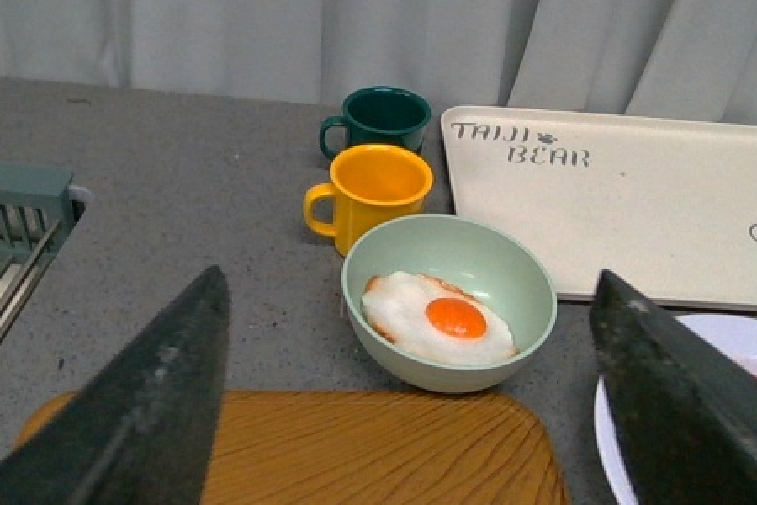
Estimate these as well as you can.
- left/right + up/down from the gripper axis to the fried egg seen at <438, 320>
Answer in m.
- right: 0.054 m; down: 0.237 m
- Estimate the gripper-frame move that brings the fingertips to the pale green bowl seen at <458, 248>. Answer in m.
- right: 0.074 m; down: 0.222 m; forward: 0.305 m
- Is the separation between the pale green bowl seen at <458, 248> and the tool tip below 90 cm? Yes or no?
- yes
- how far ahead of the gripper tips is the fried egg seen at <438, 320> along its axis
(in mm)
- approx. 248 mm
